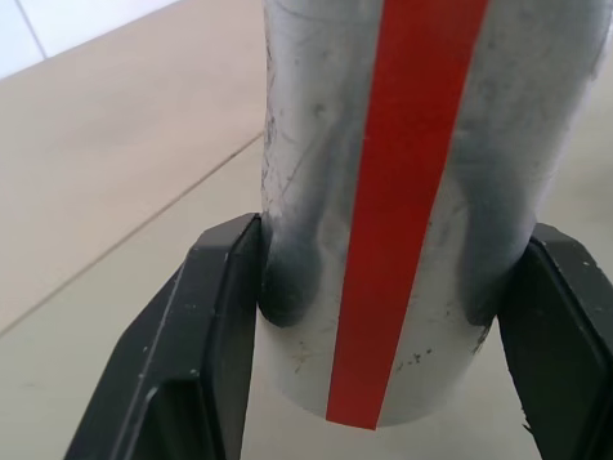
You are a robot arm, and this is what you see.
Tell me the distance between the camera and the spot at pixel (316,28). (in centimeters) Leave out the unit.
5.7
Is the spot at pixel (322,325) nearer than 4.9 cm to the camera or not? Write 1 for yes and 0 for no.
0
Which of the spot at pixel (8,39) and the spot at pixel (459,155) is at the front, depth-wise?
spot at pixel (459,155)
